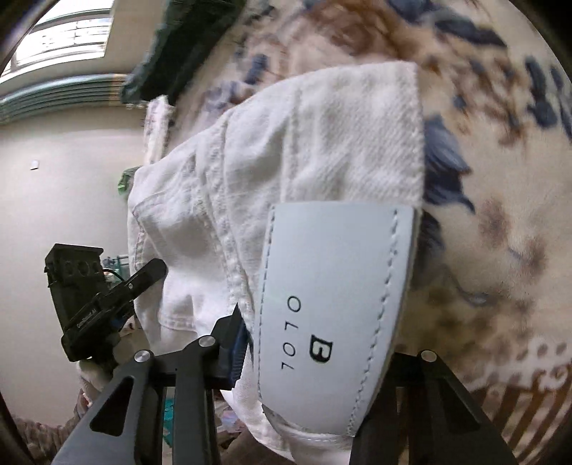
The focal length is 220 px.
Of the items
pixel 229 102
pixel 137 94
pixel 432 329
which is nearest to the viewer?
pixel 432 329

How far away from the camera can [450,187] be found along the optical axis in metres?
0.08

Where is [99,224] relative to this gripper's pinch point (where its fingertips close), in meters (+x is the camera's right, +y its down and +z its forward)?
(-1.691, -0.204, 1.363)

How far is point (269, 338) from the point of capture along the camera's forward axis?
2.87 inches

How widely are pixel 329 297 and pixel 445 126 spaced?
0.10m

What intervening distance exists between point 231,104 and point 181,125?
0.649ft

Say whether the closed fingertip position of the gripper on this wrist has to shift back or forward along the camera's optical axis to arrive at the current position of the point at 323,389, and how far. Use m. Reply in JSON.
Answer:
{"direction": "back", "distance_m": 0.070}

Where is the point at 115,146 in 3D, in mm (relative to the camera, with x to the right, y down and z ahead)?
(-1706, -969, 1586)

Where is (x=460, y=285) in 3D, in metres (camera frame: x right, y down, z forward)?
(0.084, 0.020, 0.079)

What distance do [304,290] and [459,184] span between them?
3.32 inches

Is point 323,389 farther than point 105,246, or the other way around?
point 105,246

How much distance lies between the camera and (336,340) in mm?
58

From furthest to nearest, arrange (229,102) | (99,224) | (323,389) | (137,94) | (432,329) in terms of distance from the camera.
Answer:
(99,224), (137,94), (229,102), (432,329), (323,389)

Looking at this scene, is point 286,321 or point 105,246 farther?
point 105,246

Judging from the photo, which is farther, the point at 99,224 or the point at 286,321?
the point at 99,224

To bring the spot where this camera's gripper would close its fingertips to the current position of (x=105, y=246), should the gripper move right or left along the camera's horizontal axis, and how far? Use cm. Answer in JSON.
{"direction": "left", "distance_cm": 162.6}

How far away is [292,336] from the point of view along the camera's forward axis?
6.7 centimetres

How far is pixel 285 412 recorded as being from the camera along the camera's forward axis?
68 mm

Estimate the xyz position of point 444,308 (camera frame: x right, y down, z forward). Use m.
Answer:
(0.080, 0.033, 0.085)

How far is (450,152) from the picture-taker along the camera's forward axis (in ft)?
0.24

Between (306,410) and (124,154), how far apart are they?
8.073 ft

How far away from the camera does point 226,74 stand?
0.22 metres

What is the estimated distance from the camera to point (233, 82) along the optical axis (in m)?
0.21

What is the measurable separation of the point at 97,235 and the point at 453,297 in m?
2.27

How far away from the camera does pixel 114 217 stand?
5.241 ft

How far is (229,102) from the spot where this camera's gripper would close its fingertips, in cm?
22.5

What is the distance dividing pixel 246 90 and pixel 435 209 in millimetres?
207
